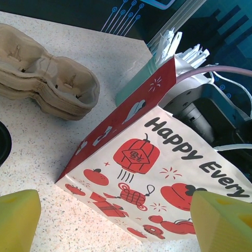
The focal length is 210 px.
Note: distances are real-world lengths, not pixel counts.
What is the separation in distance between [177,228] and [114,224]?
0.418 ft

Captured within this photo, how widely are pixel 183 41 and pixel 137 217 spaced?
2.286 ft

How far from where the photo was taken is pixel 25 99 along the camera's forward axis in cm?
39.3

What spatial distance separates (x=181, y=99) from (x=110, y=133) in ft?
0.303

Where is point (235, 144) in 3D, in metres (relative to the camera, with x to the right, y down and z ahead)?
(0.113, 0.019, 0.217)

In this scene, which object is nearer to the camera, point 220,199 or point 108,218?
point 220,199

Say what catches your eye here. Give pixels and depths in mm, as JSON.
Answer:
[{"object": "bag", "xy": [154, 173], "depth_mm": 239}]

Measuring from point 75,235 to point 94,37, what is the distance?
55.6cm

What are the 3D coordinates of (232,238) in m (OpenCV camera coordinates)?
(0.032, 0.034, 0.064)

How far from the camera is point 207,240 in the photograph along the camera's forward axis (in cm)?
8.0

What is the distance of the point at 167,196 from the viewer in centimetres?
26.2

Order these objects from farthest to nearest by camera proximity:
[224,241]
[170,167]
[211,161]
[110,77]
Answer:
[110,77]
[170,167]
[211,161]
[224,241]

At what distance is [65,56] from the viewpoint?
0.523m

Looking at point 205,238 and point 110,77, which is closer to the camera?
point 205,238

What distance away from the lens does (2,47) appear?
339 millimetres

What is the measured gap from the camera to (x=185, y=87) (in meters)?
0.257

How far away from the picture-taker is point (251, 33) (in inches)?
25.57

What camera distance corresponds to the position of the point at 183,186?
0.780 feet
